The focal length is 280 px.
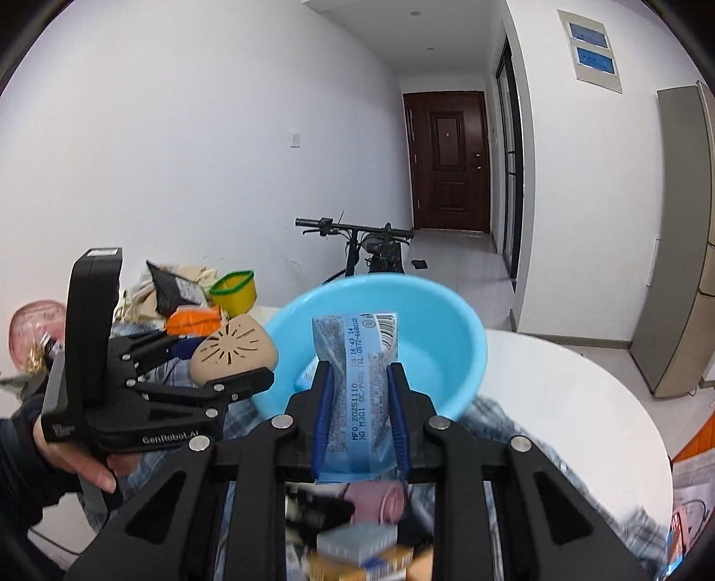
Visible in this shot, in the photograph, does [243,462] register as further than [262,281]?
No

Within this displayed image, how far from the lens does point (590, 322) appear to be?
4.245ft

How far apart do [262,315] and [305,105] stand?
4.352ft

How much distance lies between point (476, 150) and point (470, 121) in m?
0.455

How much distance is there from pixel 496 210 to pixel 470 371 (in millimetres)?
3569

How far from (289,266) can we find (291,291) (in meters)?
0.137

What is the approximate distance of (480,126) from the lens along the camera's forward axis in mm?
3078

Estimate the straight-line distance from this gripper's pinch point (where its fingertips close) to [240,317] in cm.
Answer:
14.6

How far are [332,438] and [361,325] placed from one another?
4.9 cm

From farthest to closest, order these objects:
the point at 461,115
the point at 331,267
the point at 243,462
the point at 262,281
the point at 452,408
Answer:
the point at 461,115 → the point at 331,267 → the point at 262,281 → the point at 452,408 → the point at 243,462

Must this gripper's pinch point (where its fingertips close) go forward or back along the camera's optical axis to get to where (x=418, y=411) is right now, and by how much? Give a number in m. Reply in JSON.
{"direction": "back", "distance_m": 0.047}

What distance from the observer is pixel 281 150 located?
1207mm

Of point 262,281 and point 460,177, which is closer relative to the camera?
point 262,281

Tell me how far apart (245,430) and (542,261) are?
160.6 cm

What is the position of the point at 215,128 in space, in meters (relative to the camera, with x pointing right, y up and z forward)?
(-0.546, 0.666, 0.813)

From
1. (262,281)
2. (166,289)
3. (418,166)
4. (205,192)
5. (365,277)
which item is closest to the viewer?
(365,277)

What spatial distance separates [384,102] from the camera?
2.521m

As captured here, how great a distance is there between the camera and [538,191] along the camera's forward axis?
1136 millimetres

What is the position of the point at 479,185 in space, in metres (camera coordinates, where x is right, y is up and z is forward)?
(1.830, 1.697, 3.534)

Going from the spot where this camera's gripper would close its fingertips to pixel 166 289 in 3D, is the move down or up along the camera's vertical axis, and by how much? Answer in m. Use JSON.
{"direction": "up", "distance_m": 0.059}

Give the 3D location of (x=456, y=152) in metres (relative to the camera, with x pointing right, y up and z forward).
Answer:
(1.470, 2.160, 3.432)

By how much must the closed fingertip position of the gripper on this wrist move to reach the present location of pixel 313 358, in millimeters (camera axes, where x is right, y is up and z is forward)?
(-70, -59, 311)

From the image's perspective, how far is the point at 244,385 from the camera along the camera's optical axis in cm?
16.8

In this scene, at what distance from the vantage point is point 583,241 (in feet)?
3.689

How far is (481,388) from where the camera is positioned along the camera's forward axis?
15.73 inches

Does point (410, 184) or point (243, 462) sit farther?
point (410, 184)

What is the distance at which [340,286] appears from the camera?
45.7 cm
